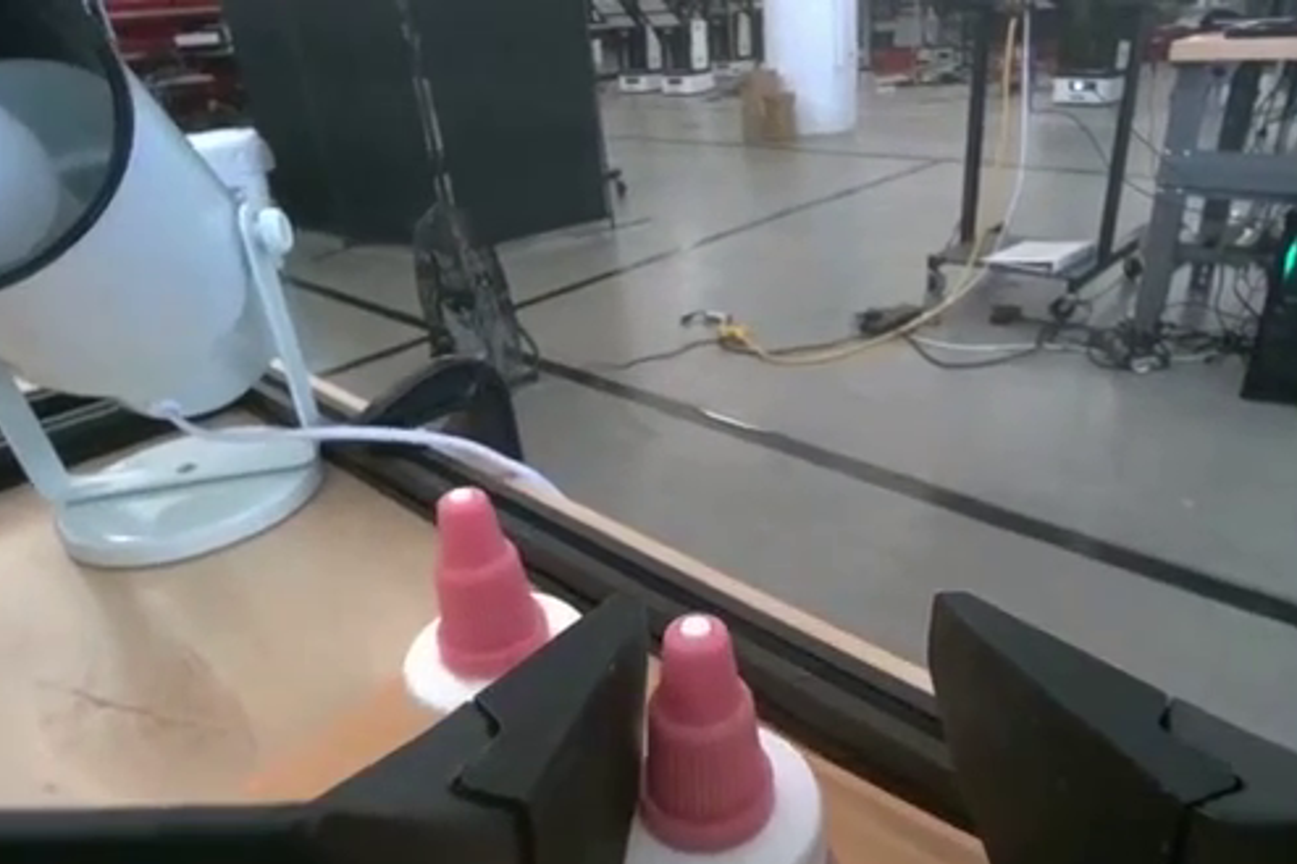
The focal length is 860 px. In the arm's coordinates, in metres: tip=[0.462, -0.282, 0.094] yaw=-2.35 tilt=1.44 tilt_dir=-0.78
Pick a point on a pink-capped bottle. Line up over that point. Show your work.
Pink-capped bottle: pixel (712, 786)
Going straight down, the gripper lands: below the image
Error right in the image ≈ -0.010 m
Error up in the image ≈ -0.021 m (measured in the arm's xy plane; from this camera angle, the point appears above the landing spot)
Image right, in the arm's axes = (cos(yaw), sin(yaw)) = (cos(-2.35), sin(-2.35)) = (-0.703, -0.711)
Image up, in the arm's axes = (-sin(yaw), cos(yaw)) = (0.711, -0.703)
Move = error right × image right + error up × image up = -0.010 × (-0.703, -0.711) + (-0.021) × (0.711, -0.703) = (-0.008, 0.022) m
Target = tip + move = (0.462, -0.282) + (-0.008, 0.022) = (0.454, -0.260) m
Length of the move = √((-0.008)² + 0.022²) = 0.023 m
Lined up before moving (within 0.02 m)? 0.023 ≥ 0.02, so no
